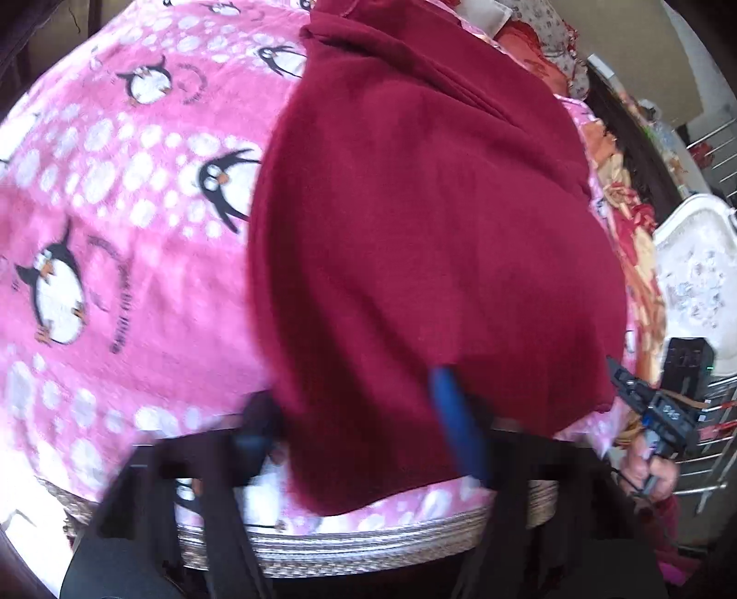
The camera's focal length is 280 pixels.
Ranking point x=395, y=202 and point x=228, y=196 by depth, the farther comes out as point x=395, y=202.
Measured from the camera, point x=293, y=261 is 12cm away.
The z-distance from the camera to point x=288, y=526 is 9cm.
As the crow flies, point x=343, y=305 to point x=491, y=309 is 9cm.
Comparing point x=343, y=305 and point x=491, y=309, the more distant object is point x=491, y=309.
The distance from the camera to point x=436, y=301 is 14cm.
